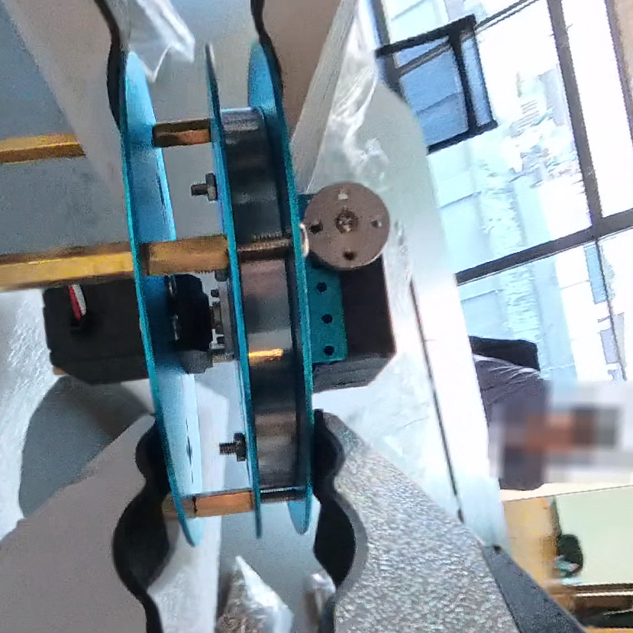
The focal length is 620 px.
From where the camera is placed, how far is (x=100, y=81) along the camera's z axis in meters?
0.15

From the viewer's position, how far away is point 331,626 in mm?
72

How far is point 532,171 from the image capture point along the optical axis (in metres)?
3.72

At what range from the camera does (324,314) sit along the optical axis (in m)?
0.15

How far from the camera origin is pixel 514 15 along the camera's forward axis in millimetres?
3831
